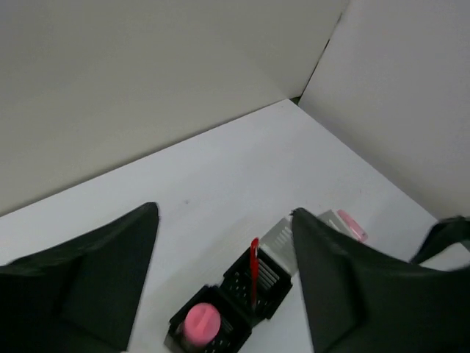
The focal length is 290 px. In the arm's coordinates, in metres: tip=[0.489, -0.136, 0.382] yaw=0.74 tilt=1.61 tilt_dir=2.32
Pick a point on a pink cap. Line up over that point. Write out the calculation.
Pink cap: pixel (201, 327)
Going straight down, the gripper lands at: (175, 337)
Error right in the image ≈ 0.026 m
Error up in the image ≈ 0.006 m
Image right, in the arm's axes = (cos(yaw), sin(yaw)) = (cos(0.74), sin(0.74)) = (0.738, 0.674)
Image up, in the arm's axes = (-sin(yaw), cos(yaw)) = (-0.674, 0.738)
Move = error right · image right + error up · image up = 0.026 · (0.738, 0.674) + 0.006 · (-0.674, 0.738) = (0.015, 0.022) m
Target = tip + move = (0.489, -0.136) + (0.015, 0.022) = (0.504, -0.114) m
Length of the move = √(0.015² + 0.022²) = 0.027 m
Lined up before the move (within 0.02 m)? 0.027 ≥ 0.02, so no
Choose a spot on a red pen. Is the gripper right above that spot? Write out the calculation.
Red pen: pixel (253, 250)
Going straight down, the gripper lands at: (175, 337)
Error right in the image ≈ 0.098 m
Error up in the image ≈ 0.122 m
Image right, in the arm's axes = (cos(yaw), sin(yaw)) = (cos(0.74), sin(0.74)) = (0.738, 0.674)
Image up, in the arm's axes = (-sin(yaw), cos(yaw)) = (-0.674, 0.738)
Move = error right · image right + error up · image up = 0.098 · (0.738, 0.674) + 0.122 · (-0.674, 0.738) = (-0.010, 0.156) m
Target = tip + move = (0.489, -0.136) + (-0.010, 0.156) = (0.479, 0.020) m
Length of the move = √((-0.010)² + 0.156²) = 0.156 m
Lined up (within 0.02 m)? 0.156 ≥ 0.02, so no
